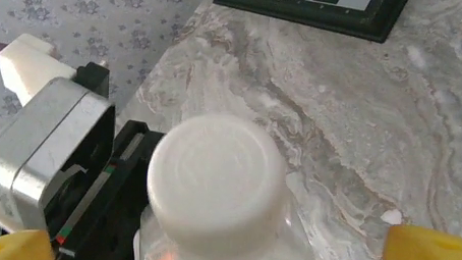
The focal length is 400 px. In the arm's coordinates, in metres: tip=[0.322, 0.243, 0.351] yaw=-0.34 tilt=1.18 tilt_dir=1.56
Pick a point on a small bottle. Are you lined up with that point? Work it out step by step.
Small bottle: pixel (227, 254)
Spot straight below the gripper: (218, 247)
Offset right in the picture: about 0.001 m
Offset up in the picture: about -0.001 m
Picture right, in the arm's axes = (cos(yaw), sin(yaw)) = (cos(-0.34), sin(-0.34)) = (0.943, -0.333)
Picture up, in the arm's axes = (-sin(yaw), cos(yaw)) = (0.333, 0.943)
Move = offset right * picture right + offset up * picture up = 0.001 * (0.943, -0.333) + (-0.001) * (0.333, 0.943) = (0.001, -0.001) m
New position = tip + move = (0.322, 0.243) + (0.001, -0.001) = (0.323, 0.242) m
Distance to move = sqrt(0.001^2 + (-0.001)^2) = 0.001 m
Lined up (within 0.02 m)? 0.001 < 0.02, so yes
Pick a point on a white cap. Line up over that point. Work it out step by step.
White cap: pixel (216, 174)
Spot straight below the gripper: (218, 247)
Offset right in the picture: about 0.008 m
Offset up in the picture: about 0.012 m
Picture right, in the arm's axes = (cos(yaw), sin(yaw)) = (cos(-0.34), sin(-0.34)) = (0.943, -0.333)
Picture up, in the arm's axes = (-sin(yaw), cos(yaw)) = (0.333, 0.943)
Move = offset right * picture right + offset up * picture up = 0.008 * (0.943, -0.333) + 0.012 * (0.333, 0.943) = (0.012, 0.009) m
New position = tip + move = (0.322, 0.243) + (0.012, 0.009) = (0.334, 0.252) m
Distance to move = sqrt(0.012^2 + 0.009^2) = 0.015 m
Lined up already (within 0.02 m)? 0.015 < 0.02, so yes
